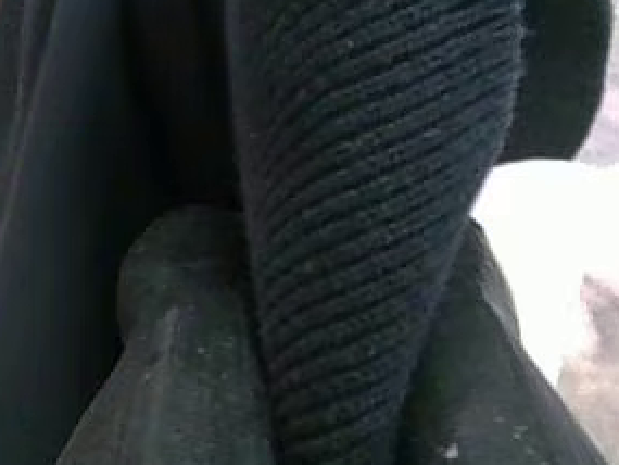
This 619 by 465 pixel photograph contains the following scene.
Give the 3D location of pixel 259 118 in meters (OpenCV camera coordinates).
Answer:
(-0.004, -0.008, 0.063)

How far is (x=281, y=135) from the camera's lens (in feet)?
0.20

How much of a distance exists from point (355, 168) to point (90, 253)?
0.05 m

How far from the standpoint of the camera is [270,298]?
0.06 metres

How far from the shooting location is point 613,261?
944mm

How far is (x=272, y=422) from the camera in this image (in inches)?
2.38

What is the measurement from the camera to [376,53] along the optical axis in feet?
0.20

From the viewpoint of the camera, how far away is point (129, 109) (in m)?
0.11

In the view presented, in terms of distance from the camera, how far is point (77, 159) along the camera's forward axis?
9.7 cm

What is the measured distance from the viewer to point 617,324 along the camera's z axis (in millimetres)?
900

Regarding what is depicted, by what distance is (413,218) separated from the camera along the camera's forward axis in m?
0.06

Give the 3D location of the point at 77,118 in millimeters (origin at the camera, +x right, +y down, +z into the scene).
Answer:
(-27, -13, 100)

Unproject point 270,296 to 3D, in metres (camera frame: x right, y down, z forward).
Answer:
(-0.003, 0.005, 0.063)
